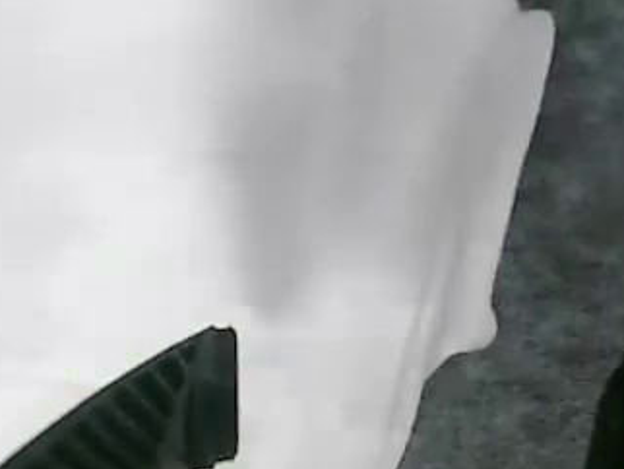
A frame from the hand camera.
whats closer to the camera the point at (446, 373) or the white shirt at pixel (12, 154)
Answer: The white shirt at pixel (12, 154)
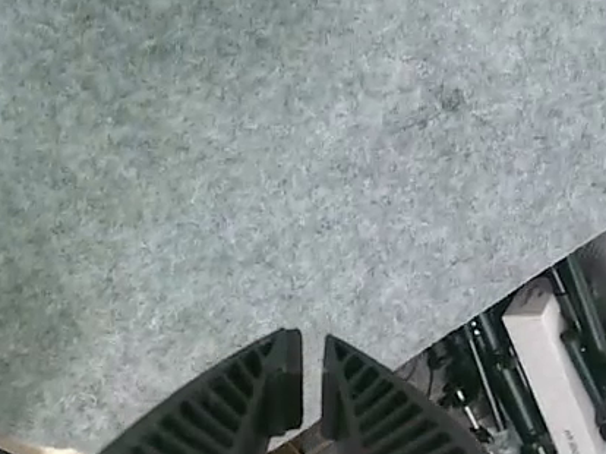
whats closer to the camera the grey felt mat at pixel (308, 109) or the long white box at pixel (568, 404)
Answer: The grey felt mat
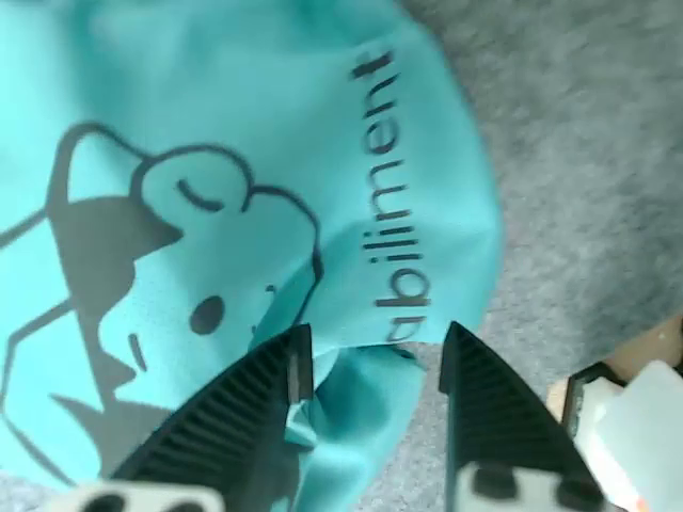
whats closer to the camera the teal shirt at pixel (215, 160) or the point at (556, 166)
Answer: The teal shirt at pixel (215, 160)
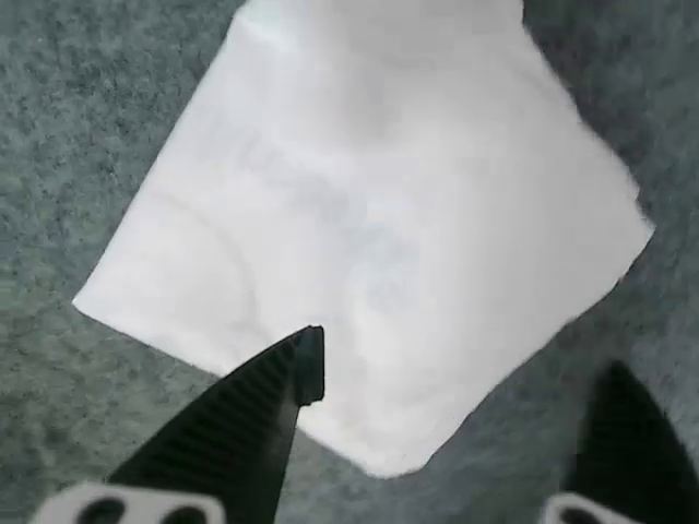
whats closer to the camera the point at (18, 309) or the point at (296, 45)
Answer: The point at (296, 45)
